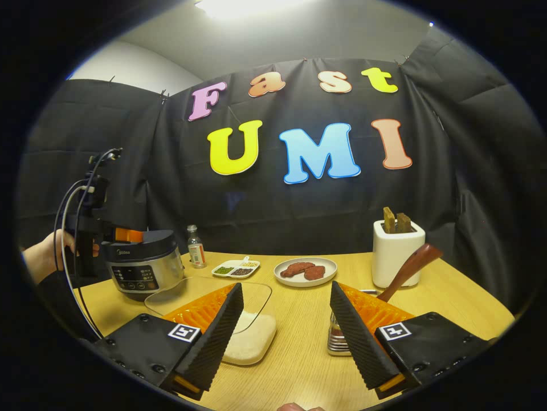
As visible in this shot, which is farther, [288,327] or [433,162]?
[433,162]

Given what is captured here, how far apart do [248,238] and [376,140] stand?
851mm

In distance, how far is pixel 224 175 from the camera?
2.992 ft

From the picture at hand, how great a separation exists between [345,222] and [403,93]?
0.99m

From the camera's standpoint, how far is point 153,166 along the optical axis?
1.00 meters

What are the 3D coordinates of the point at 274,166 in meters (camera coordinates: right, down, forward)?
(0.005, -0.212, 0.854)

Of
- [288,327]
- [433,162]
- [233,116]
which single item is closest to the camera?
[288,327]

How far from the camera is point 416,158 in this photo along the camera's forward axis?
689 millimetres

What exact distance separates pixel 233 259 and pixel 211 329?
2.492 feet

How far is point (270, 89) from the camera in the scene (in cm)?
87.0

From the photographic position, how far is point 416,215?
0.70m

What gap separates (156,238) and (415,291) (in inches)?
27.66

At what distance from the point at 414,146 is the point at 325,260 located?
0.79 meters

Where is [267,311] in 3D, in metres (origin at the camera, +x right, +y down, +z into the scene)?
(-0.018, 0.265, 0.340)

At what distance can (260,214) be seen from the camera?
34.41 inches

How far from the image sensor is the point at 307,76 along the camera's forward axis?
2.750 feet

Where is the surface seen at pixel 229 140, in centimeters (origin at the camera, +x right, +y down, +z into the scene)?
(-23.9, -39.8, 91.0)

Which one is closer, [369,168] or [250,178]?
[369,168]

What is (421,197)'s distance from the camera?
0.68 metres

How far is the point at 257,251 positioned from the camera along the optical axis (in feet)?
2.90

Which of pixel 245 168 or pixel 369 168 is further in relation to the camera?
pixel 245 168

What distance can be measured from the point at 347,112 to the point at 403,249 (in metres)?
0.81

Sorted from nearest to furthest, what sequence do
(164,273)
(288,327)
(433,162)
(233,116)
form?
(288,327) → (164,273) → (433,162) → (233,116)
